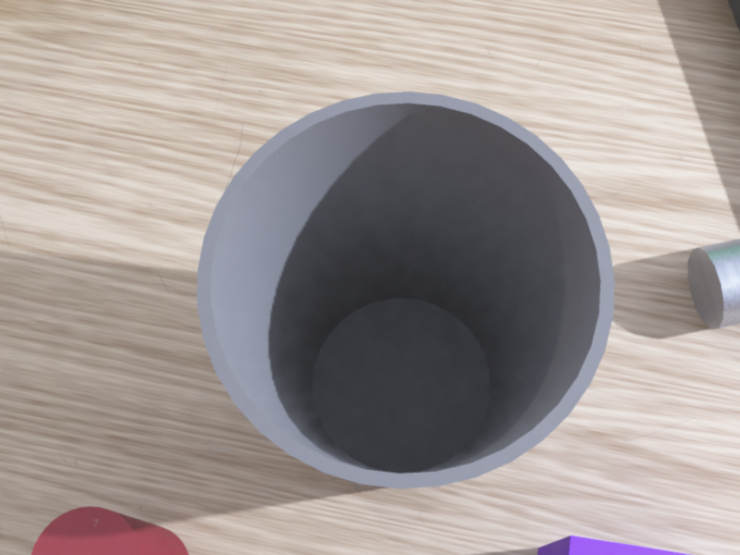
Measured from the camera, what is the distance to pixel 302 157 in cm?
22.9

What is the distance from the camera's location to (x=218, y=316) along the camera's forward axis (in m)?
0.212

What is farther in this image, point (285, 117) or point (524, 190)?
point (285, 117)

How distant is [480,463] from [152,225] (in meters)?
0.179

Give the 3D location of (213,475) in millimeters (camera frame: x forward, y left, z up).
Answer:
(307, 50, -63)

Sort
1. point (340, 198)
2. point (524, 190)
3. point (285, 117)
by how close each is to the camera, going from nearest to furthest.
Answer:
point (524, 190) → point (340, 198) → point (285, 117)

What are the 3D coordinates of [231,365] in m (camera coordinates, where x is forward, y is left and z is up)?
(0.207, 0.030, -0.019)

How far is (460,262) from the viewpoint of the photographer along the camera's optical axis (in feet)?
0.935

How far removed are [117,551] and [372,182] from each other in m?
0.113

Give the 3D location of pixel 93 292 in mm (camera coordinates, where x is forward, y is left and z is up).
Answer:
(328, 93, -5)

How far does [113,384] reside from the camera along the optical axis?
1.041 feet

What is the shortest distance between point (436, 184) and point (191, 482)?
0.128 meters

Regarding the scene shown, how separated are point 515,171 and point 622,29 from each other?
0.502 feet

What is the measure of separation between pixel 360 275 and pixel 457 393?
5.0cm

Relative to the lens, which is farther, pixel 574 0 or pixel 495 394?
pixel 574 0

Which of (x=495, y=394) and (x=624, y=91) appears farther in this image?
(x=624, y=91)

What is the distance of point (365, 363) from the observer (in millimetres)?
313

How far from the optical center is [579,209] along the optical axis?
21.4 centimetres

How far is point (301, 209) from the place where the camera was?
24.7cm

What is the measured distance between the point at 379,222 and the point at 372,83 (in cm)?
9.5

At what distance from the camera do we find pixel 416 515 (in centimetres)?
30.2

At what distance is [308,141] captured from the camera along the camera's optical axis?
0.226m

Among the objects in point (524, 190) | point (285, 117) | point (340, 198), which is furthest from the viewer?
point (285, 117)
